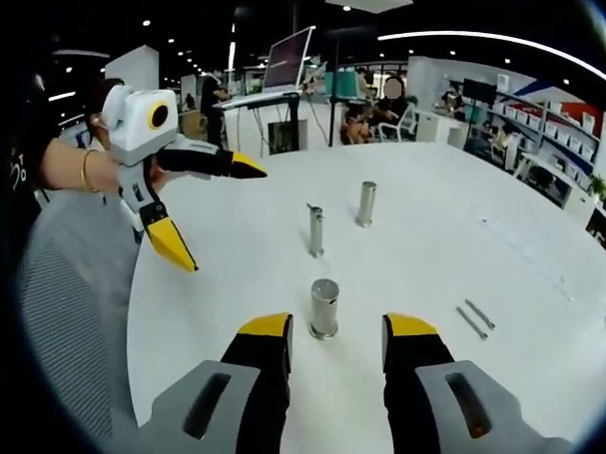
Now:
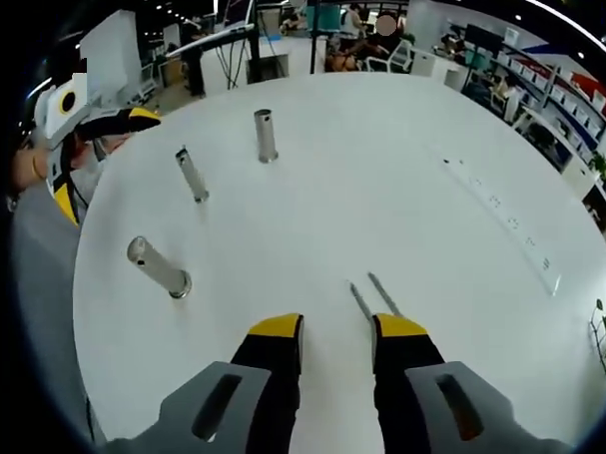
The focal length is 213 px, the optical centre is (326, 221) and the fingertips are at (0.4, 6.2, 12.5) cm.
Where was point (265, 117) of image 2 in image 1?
[372, 188]
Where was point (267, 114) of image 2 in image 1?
[374, 186]
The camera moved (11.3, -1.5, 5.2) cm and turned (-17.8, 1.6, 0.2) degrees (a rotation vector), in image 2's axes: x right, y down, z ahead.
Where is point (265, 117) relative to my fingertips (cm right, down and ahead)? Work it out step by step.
Match in image 1: (372, 188)
Lens distortion: too large to triangulate
Depth ≈ 19.7 cm
Right of the camera ≈ -6.5 cm
Down from the camera ≈ -11.0 cm
From the fingertips = (right, down, depth) − fingertips = (-6.5, -11.0, 19.7) − (0.4, 6.2, 12.5) = (-6.9, -17.2, 7.2) cm
Between the fingers? no
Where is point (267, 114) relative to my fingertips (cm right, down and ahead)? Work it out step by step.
Match in image 1: (374, 186)
Lens distortion: too large to triangulate
Depth ≈ 19.7 cm
Right of the camera ≈ -6.3 cm
Down from the camera ≈ -11.4 cm
From the fingertips = (right, down, depth) − fingertips = (-6.3, -11.4, 19.7) − (0.4, 6.2, 12.5) = (-6.7, -17.6, 7.2) cm
Between the fingers? no
